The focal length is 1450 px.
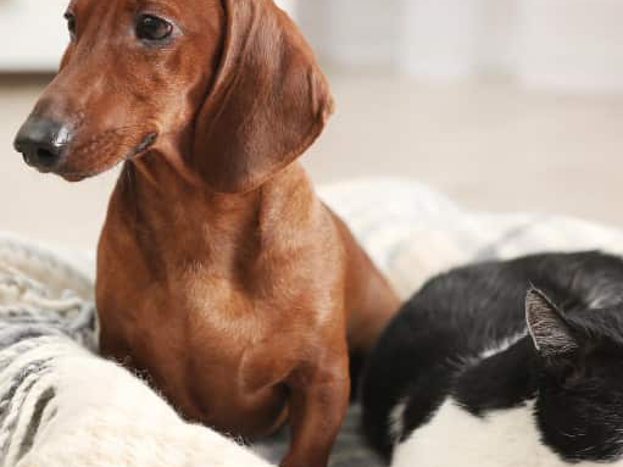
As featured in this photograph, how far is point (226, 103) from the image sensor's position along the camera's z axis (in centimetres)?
106

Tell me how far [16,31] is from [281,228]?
2.02m

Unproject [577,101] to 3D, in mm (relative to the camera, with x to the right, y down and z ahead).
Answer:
(567, -281, 3106)

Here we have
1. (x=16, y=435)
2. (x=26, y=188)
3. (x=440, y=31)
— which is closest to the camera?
(x=16, y=435)

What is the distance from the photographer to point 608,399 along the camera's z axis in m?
1.04

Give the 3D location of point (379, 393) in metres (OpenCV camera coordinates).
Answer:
(0.06, 0.14, 1.32)

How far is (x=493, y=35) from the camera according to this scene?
335 centimetres

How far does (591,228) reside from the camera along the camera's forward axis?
5.45 ft

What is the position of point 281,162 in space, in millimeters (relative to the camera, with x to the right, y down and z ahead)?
(-22, -52, 1069)

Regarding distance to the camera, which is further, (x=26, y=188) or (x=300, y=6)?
(x=300, y=6)

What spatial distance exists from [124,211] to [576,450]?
0.39 metres

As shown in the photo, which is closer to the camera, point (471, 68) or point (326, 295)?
point (326, 295)

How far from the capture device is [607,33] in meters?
3.18

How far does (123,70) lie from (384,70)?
246cm

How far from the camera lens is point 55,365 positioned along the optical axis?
106cm

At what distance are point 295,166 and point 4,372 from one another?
0.28 meters

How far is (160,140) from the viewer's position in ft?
3.43

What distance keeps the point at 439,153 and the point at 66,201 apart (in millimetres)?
731

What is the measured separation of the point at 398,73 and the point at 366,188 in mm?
1599

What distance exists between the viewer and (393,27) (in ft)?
11.4

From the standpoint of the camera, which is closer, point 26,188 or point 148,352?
point 148,352

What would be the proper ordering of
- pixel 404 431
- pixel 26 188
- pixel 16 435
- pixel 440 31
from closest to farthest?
pixel 16 435 < pixel 404 431 < pixel 26 188 < pixel 440 31

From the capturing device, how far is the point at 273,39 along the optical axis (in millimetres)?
1065
